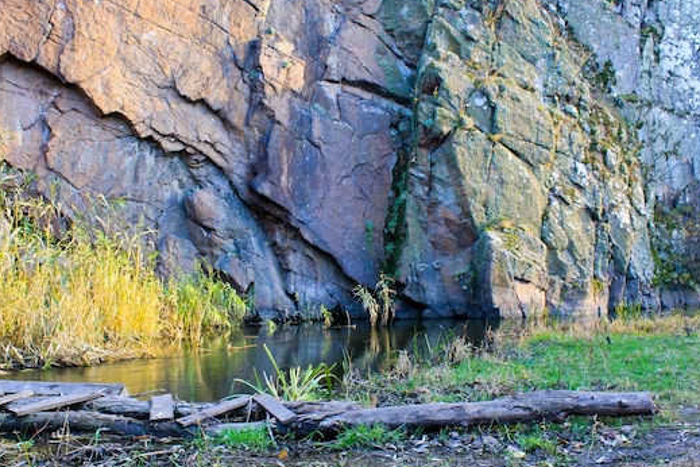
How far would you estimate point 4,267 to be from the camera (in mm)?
8386

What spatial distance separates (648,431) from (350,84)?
15.5 meters

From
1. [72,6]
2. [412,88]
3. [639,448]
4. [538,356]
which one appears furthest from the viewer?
[412,88]

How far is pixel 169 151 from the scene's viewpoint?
16.7m

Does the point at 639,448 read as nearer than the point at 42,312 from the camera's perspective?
Yes

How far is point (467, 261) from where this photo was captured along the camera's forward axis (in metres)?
17.5

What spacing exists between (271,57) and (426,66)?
414 centimetres

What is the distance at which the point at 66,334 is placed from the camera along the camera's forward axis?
872 centimetres

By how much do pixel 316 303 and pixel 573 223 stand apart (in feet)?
24.2

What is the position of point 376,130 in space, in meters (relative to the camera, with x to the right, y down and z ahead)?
(0.73, -2.81, 18.80)

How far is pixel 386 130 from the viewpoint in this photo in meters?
18.9

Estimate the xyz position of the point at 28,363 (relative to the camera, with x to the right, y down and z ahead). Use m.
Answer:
(-3.93, 1.59, 8.32)

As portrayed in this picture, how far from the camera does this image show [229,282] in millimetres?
16420

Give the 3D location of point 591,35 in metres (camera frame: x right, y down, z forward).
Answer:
(8.04, -6.59, 23.25)

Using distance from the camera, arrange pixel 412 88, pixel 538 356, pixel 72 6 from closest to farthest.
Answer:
pixel 538 356 < pixel 72 6 < pixel 412 88

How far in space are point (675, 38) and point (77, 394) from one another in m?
25.2

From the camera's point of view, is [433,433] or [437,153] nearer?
[433,433]

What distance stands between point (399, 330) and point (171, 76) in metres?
8.29

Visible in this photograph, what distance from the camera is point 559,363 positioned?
292 inches

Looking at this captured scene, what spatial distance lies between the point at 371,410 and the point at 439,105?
14.1 meters

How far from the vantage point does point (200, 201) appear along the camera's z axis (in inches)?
649

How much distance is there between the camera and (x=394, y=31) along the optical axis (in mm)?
19890

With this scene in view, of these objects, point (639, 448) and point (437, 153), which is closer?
point (639, 448)
